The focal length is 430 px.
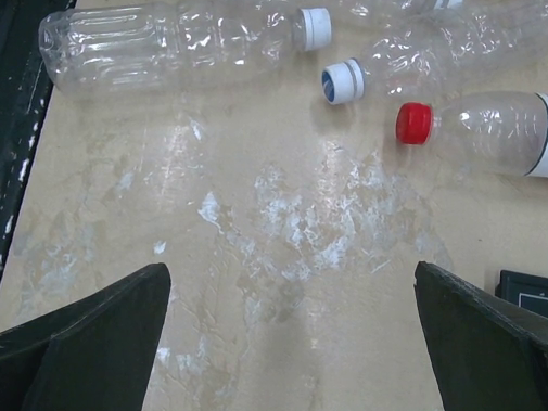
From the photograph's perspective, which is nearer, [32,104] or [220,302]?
[220,302]

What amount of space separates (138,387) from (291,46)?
287mm

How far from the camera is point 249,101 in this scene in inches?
14.22

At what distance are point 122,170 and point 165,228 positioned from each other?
0.06m

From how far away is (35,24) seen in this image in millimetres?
367

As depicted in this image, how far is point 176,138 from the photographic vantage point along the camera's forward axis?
349 mm

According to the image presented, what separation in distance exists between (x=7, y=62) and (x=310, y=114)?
249 mm

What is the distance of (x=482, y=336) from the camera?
0.10m

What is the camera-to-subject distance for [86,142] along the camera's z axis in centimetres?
34.4

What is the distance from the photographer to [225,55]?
337mm

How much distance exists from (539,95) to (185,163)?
11.03 inches

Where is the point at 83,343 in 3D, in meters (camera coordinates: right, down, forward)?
(-0.041, 0.030, 0.092)

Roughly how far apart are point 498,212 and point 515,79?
0.13m

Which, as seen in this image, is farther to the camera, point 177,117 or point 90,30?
point 177,117

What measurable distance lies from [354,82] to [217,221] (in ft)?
0.49

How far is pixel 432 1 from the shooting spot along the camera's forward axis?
1.181 ft

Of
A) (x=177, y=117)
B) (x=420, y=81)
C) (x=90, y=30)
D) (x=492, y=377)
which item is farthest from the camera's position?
(x=177, y=117)

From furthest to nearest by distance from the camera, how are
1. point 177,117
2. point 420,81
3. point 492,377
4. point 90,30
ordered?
point 177,117, point 420,81, point 90,30, point 492,377

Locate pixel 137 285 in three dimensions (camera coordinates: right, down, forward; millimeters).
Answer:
(-39, 23, 122)

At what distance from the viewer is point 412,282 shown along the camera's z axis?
1.070ft

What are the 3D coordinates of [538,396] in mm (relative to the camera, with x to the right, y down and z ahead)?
(48, 34, 72)

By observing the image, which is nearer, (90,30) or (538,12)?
(90,30)

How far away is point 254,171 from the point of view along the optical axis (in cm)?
34.5
